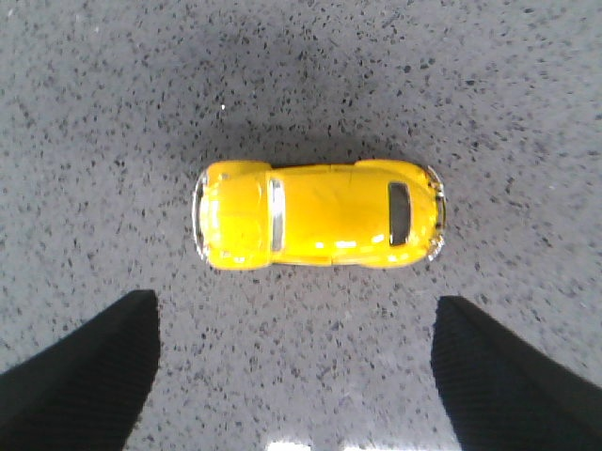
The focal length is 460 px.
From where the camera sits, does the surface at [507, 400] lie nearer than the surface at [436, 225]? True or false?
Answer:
true
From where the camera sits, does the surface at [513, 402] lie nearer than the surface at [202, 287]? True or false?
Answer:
true
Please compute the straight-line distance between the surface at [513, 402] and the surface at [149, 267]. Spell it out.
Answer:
eighteen centimetres
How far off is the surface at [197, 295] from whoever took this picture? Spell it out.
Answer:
twenty-two centimetres
